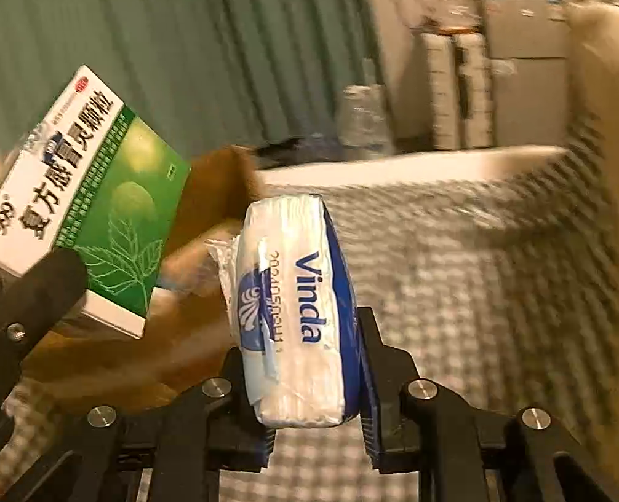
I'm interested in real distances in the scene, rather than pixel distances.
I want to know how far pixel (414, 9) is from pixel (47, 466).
2.08 metres
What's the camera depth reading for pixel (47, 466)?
0.05 metres
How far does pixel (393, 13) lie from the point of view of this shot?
1.63 metres
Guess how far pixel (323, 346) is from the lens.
0.08 metres
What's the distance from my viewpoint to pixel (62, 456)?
0.05 metres
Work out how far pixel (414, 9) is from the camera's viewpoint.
1.60 metres
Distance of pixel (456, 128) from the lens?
1.64 metres
